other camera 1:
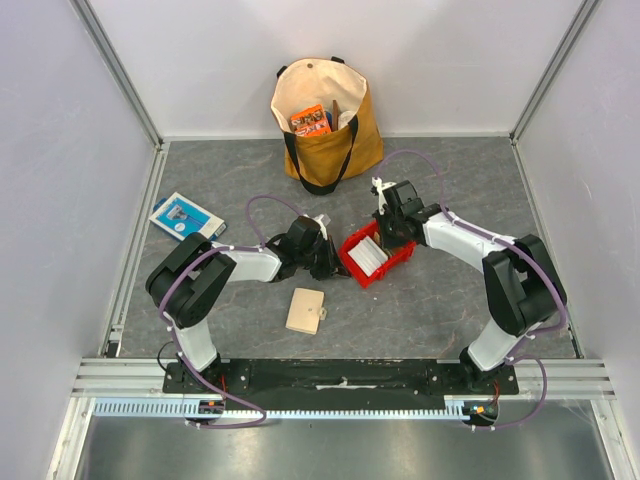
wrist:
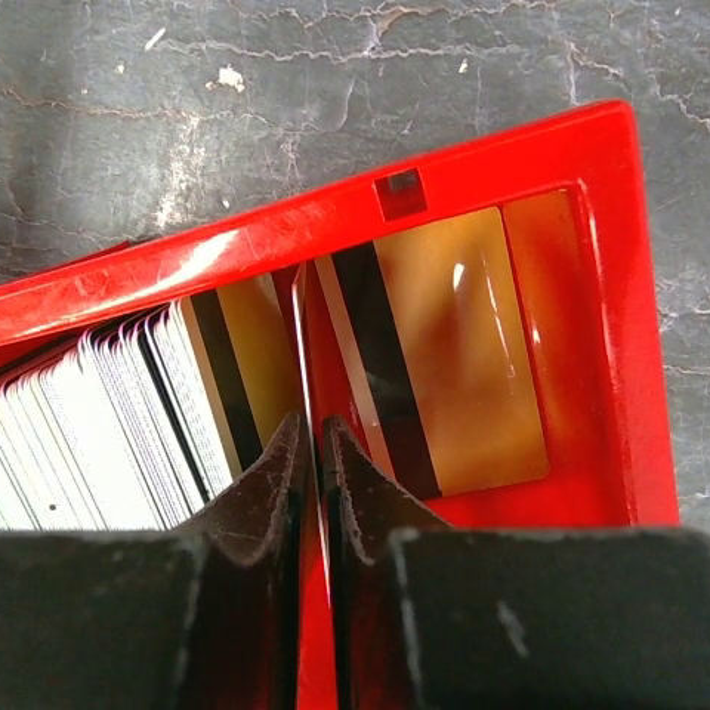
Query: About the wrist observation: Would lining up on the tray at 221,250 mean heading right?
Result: no
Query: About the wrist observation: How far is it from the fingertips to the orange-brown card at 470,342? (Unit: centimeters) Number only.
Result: 5.6
